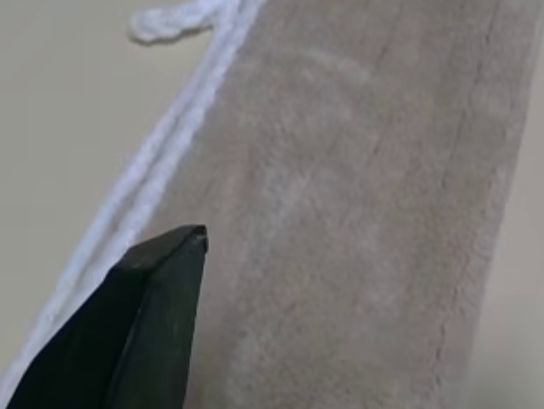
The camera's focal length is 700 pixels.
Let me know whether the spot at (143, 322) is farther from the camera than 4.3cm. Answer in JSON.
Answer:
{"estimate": true}
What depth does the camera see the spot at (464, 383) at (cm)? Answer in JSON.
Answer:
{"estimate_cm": 17.5}
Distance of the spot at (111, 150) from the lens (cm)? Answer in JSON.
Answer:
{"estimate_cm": 22.9}
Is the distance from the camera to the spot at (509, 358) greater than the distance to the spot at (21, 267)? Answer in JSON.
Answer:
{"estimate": false}
